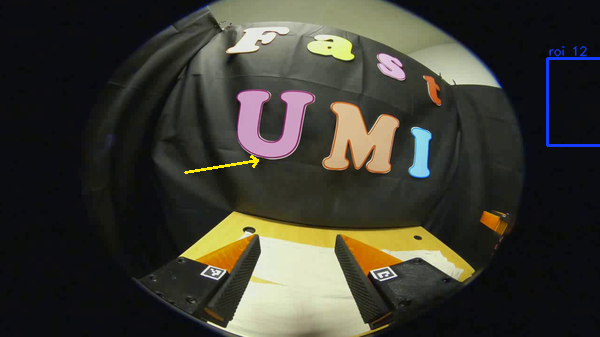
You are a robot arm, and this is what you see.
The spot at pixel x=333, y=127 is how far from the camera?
56.7 centimetres
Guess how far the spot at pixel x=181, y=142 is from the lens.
55.5 centimetres
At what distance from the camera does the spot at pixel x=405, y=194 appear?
57.0 centimetres
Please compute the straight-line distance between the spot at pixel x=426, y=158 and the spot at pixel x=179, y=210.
130.2 centimetres
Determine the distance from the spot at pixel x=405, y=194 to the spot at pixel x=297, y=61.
87.8 centimetres
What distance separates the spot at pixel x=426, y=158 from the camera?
54.6 centimetres
